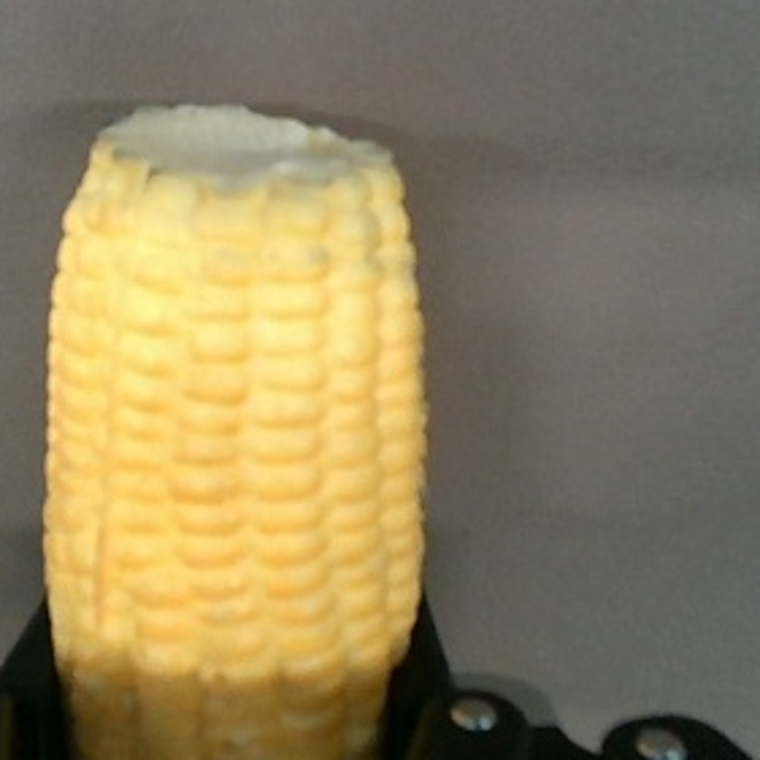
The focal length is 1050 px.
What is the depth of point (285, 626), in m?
0.119
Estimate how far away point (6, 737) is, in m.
0.111
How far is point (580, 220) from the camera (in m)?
0.136
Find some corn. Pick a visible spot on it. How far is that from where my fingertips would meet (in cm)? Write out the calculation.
Where the fingertips would meet: at (246, 628), depth ≈ 16.4 cm
Corn: at (233, 471), depth ≈ 11.5 cm
Ahead = object depth − fingertip depth = 11.5 − 16.4 = -4.9 cm
Right of the fingertips ≈ 0.2 cm
Down from the fingertips ≈ -3.5 cm
Total distance = √(ahead² + right² + down²) = √((-4.9)² + 0.2² + (-3.5)²) = 6.0 cm
